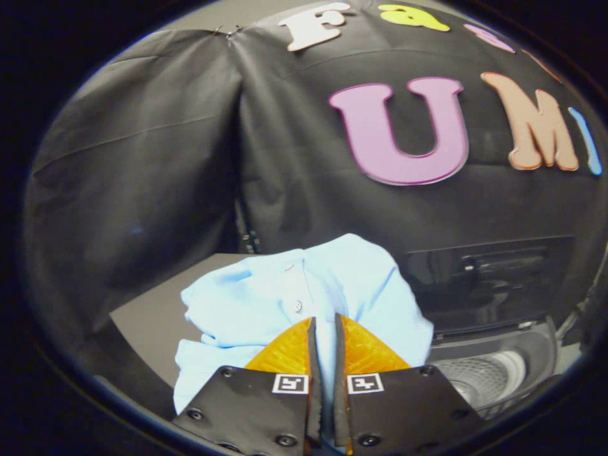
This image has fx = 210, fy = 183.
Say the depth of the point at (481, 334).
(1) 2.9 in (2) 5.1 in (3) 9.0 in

(3) 9.0 in

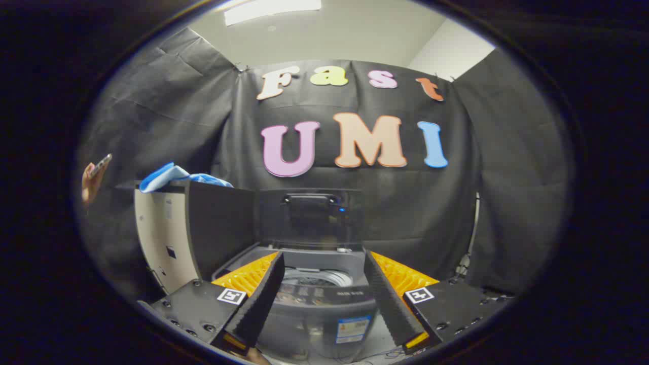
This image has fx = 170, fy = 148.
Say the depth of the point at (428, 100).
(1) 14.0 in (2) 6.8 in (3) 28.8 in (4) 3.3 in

(3) 28.8 in

